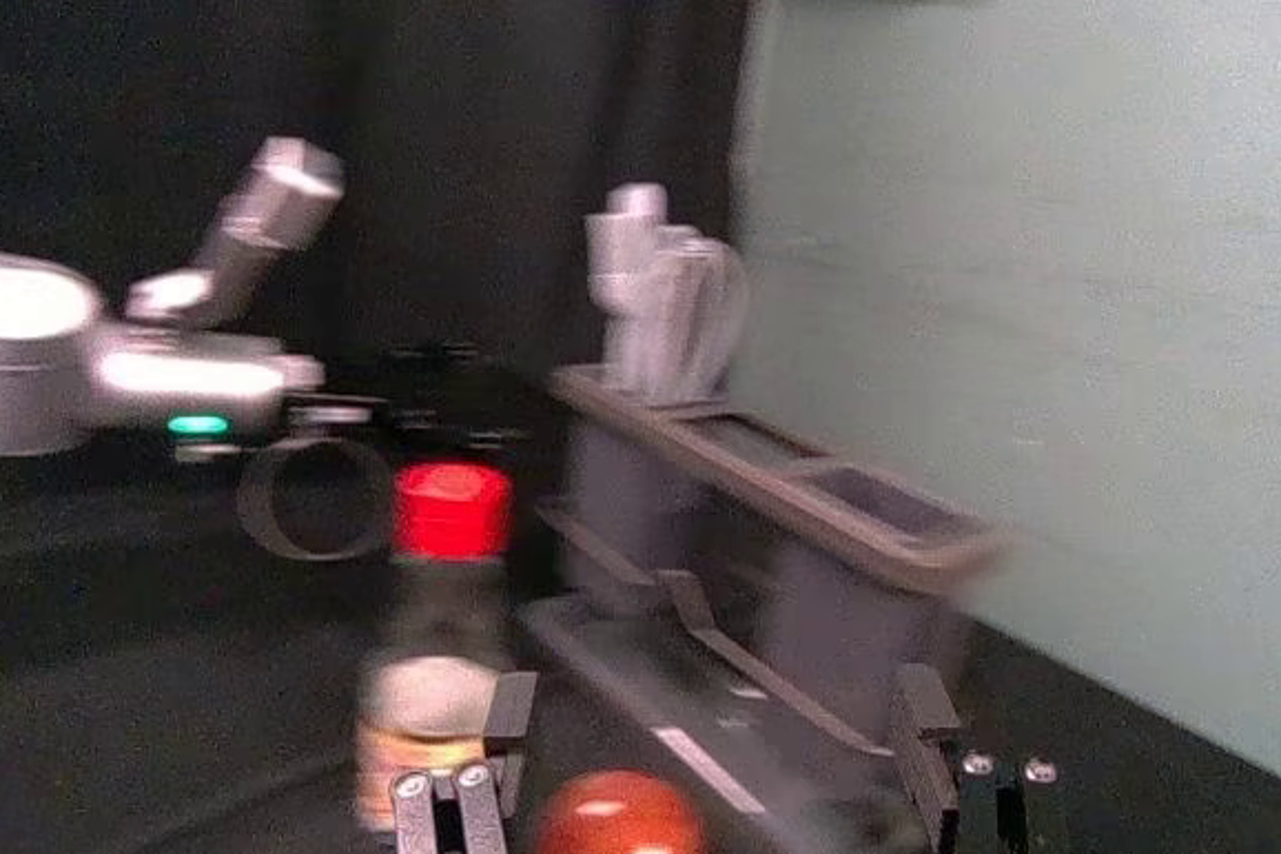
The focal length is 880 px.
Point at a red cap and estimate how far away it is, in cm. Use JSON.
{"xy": [453, 504], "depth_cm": 27.7}
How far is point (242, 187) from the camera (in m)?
0.840
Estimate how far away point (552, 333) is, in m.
1.078
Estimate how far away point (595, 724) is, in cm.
44.1
